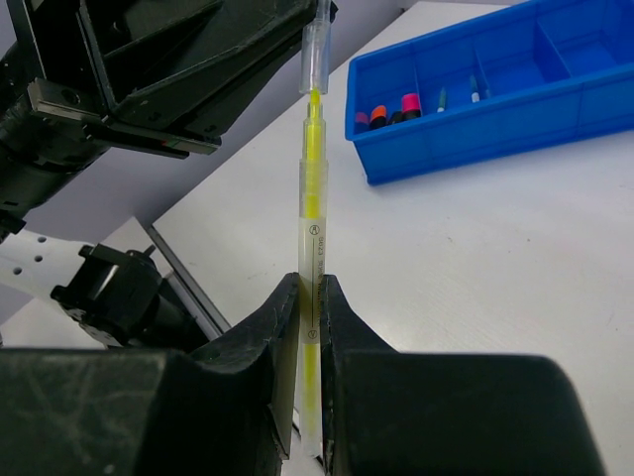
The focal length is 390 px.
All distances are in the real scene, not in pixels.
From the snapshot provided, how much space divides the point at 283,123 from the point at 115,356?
2.303 feet

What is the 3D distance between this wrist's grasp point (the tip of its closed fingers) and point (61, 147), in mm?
140

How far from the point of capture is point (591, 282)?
0.34 metres

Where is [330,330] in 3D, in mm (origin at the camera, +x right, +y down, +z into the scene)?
(1, 22, 90)

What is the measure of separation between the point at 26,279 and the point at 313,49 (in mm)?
366

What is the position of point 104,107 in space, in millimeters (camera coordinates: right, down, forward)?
(-82, -47, 142)

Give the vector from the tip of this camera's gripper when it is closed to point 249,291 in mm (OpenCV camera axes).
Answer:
(-89, 50, 336)

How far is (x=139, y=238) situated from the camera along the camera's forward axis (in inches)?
24.83

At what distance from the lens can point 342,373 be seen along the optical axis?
0.03 meters

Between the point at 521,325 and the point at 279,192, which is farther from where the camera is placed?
the point at 279,192

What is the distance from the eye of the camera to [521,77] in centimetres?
53.5

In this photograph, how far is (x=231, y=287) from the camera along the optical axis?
1.641ft

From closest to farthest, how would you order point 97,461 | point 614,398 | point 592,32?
1. point 97,461
2. point 614,398
3. point 592,32

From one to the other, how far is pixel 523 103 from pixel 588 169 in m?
0.10

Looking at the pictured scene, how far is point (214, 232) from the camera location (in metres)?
0.58

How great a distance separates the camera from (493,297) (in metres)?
0.37

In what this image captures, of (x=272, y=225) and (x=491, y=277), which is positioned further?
(x=272, y=225)

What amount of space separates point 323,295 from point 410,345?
0.28 meters

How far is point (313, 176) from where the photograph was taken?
13.5cm

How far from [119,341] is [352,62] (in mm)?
474

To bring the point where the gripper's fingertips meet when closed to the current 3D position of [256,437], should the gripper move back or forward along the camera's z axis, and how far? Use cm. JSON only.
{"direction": "back", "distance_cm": 8.9}

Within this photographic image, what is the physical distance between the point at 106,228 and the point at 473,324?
1.975ft

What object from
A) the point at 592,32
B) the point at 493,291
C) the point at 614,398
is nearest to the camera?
the point at 614,398

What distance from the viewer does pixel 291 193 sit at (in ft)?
1.87

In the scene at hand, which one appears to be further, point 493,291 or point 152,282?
point 152,282

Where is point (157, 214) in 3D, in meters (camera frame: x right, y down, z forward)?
(-0.307, -0.037, 0.705)

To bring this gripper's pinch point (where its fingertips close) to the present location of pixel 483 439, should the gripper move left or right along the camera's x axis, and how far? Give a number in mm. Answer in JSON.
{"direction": "right", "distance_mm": 18}
